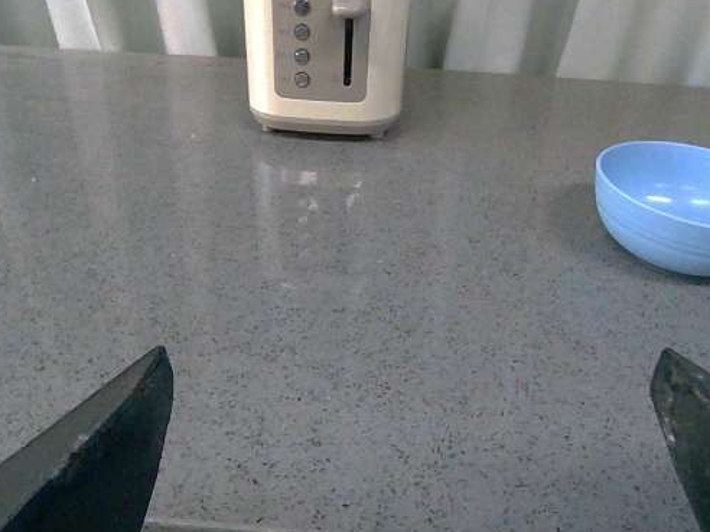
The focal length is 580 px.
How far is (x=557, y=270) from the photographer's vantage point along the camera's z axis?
0.39 m

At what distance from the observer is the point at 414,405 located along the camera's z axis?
0.29m

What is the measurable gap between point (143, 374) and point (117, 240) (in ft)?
1.12

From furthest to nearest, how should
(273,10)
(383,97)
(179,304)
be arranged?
(383,97) > (273,10) > (179,304)

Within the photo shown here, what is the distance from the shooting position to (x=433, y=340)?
12.87 inches

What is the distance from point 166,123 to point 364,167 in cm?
22.6

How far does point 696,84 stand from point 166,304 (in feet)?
2.52

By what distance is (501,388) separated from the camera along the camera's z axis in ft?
0.98

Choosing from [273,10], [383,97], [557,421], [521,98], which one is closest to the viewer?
[557,421]

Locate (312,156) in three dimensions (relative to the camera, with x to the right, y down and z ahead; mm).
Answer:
(-39, -101, 527)

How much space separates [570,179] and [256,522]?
0.40 metres

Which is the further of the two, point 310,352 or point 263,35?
point 263,35

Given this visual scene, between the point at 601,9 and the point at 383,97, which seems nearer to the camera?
the point at 383,97

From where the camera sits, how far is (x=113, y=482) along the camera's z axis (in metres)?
0.08

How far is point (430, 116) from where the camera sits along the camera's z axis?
63.4 cm

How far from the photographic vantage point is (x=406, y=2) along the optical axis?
19.10 inches

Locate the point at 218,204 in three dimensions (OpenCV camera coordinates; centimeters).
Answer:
(-10.7, -4.9, 44.9)

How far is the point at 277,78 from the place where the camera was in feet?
1.69

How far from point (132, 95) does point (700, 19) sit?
0.73 metres

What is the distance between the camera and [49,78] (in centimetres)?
70.4

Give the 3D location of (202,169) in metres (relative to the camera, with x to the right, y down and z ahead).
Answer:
(-0.133, -0.085, 0.500)

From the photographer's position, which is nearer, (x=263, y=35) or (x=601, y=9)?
(x=263, y=35)

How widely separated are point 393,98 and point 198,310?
29.5cm
